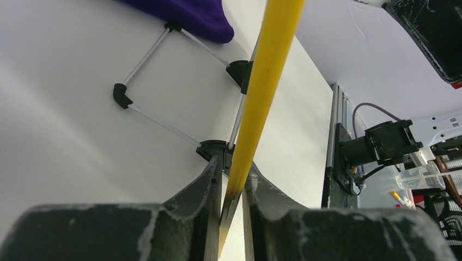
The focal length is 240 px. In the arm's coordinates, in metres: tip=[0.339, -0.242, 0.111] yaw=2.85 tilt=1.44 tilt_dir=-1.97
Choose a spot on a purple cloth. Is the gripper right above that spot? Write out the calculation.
Purple cloth: pixel (199, 14)
Spot straight below the gripper: (158, 194)
Error right in the picture ≈ 0.012 m
Error up in the picture ≈ 0.262 m
Picture right, in the arm's axes = (cos(yaw), sin(yaw)) = (cos(2.85), sin(2.85)) = (-0.958, 0.287)
Picture up, in the arm's axes = (-sin(yaw), cos(yaw)) = (-0.287, -0.958)
Move = error right · picture right + error up · picture up = 0.012 · (-0.958, 0.287) + 0.262 · (-0.287, -0.958) = (-0.087, -0.248) m
New position = tip + move = (0.339, -0.242) + (-0.087, -0.248) = (0.252, -0.490) m
Length of the move = √((-0.087)² + (-0.248)²) = 0.263 m
Lined up (within 0.02 m)? 0.263 ≥ 0.02, so no
